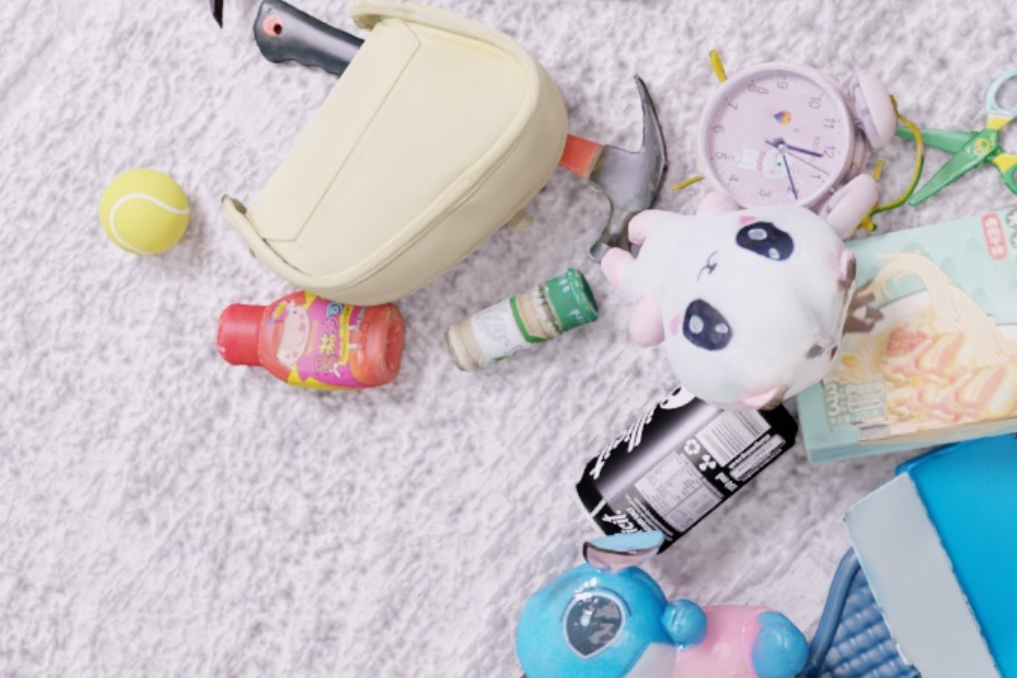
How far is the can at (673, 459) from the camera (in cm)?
94.4
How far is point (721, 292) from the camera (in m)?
0.837
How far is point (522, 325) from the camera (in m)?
0.967
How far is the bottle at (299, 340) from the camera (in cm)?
101.7
